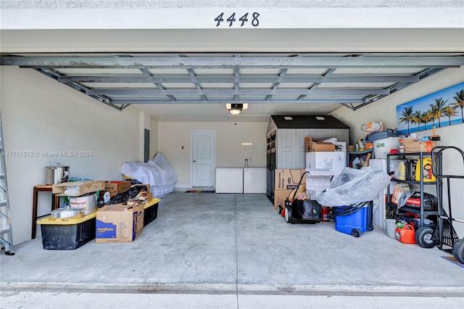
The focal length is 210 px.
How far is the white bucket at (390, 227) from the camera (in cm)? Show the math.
Opposite edges: (390, 218), (392, 238)
Real size ≈ 28.5 cm
Apparent size = sqrt((392 - 390)^2 + (238 - 218)^2) = 20 px
Distance = focal length * real size / apparent size = 210 * 28.5 / 20 = 299.2 cm
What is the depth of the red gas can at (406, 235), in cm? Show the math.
Opposite edges: (394, 233), (415, 233)
Real size ≈ 27.6 cm
Apparent size = 415 - 394 = 21 px
Distance = focal length * real size / apparent size = 210 * 27.6 / 21 = 276.0 cm
